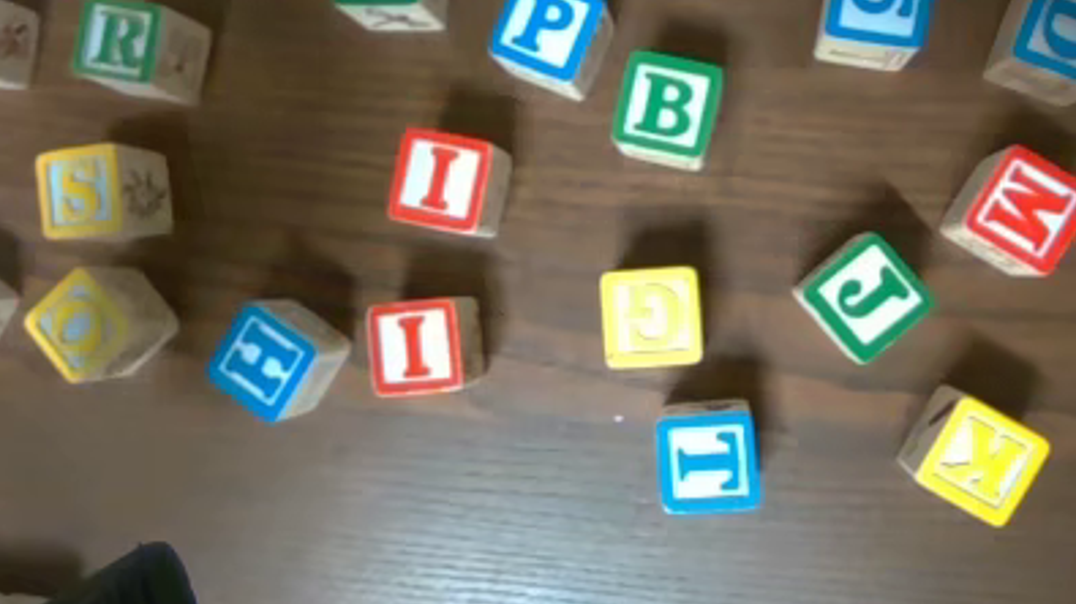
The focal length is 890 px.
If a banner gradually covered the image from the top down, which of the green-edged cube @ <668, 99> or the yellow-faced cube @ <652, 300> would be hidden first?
the green-edged cube
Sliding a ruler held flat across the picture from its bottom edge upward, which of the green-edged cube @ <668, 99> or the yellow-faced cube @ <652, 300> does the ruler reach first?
the yellow-faced cube
